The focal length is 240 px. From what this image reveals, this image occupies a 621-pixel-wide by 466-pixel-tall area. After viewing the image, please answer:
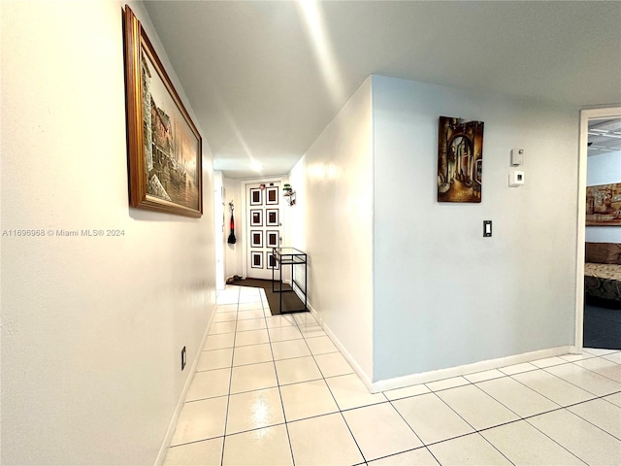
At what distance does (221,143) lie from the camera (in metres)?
3.22

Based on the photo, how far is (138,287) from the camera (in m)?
1.08

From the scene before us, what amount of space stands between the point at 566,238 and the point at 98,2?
3.50m

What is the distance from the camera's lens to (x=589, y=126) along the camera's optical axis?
309 cm

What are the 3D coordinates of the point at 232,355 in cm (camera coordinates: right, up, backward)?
(-75, -118, -234)

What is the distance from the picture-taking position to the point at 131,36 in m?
1.00

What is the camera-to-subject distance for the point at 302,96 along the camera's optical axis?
207 cm

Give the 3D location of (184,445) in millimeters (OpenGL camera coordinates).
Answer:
(-715, -1206, -1385)

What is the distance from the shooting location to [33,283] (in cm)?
56

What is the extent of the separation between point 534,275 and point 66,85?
319cm

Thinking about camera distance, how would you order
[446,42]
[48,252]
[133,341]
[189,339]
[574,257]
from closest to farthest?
1. [48,252]
2. [133,341]
3. [446,42]
4. [189,339]
5. [574,257]

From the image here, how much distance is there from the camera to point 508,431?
1.48 m

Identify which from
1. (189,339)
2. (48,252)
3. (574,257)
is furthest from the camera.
(574,257)

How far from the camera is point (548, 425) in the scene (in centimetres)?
152

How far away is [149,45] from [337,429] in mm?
2361

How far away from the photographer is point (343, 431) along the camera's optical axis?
1.49m

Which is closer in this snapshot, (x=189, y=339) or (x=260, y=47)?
(x=260, y=47)

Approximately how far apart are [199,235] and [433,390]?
96.7 inches

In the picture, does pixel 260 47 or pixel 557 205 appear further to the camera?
pixel 557 205

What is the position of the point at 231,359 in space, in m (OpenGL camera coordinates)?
(-0.74, -1.18, -2.27)

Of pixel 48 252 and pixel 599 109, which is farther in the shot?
pixel 599 109

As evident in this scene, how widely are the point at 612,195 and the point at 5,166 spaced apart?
694 centimetres

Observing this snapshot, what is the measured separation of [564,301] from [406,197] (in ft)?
6.32
